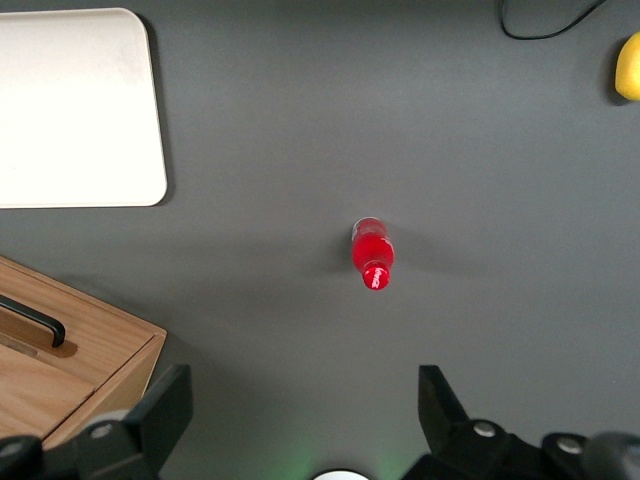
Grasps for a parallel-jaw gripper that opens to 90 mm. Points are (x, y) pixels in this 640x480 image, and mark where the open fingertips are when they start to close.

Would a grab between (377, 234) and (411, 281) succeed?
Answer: No

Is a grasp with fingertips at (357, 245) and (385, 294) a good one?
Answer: Yes

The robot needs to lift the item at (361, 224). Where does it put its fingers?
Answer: [[345, 270], [406, 270]]

